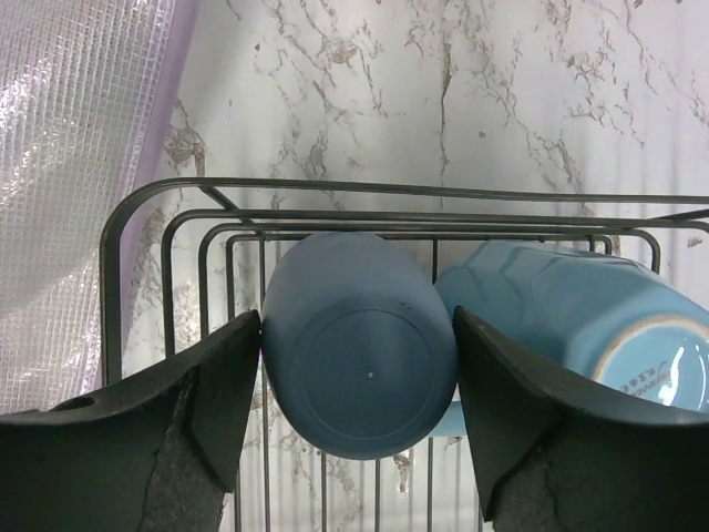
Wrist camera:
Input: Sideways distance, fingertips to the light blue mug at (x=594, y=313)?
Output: I'd say 7.0cm right.
